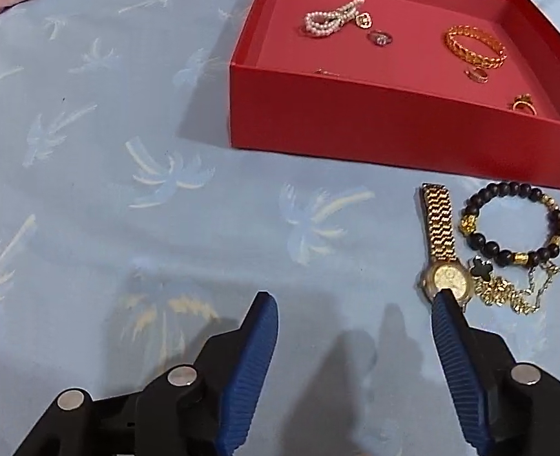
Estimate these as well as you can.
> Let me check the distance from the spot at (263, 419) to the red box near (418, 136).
Roughly 14.4 cm.
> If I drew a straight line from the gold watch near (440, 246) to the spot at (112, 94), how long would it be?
That's roughly 20.5 cm.
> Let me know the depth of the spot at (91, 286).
Roughly 15.3 cm from the viewpoint.
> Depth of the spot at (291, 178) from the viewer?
Maybe 19.2 cm.
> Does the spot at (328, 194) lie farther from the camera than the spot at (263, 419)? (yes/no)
Yes
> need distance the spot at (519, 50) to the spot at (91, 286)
I'd say 38.7 cm.
